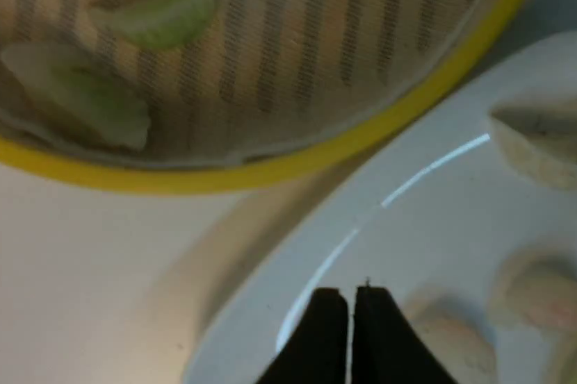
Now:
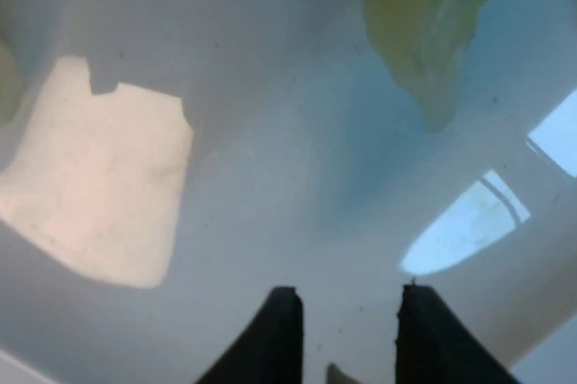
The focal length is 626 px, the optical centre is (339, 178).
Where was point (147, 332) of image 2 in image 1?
out of view
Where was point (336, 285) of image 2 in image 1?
out of view
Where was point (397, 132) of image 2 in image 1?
out of view
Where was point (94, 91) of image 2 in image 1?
out of view
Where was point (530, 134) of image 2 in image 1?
out of view
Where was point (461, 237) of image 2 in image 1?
out of view
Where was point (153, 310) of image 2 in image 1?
out of view
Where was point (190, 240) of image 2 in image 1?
out of view
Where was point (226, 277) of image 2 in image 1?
out of view
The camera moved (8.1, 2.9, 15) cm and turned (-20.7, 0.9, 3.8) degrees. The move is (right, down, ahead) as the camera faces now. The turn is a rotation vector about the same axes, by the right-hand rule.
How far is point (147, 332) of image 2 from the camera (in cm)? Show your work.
In image 1: out of view, so can't triangulate
Estimated depth ≈ 16.7 cm
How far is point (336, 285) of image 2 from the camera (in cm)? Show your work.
In image 1: out of view, so can't triangulate
Estimated depth ≈ 17.3 cm
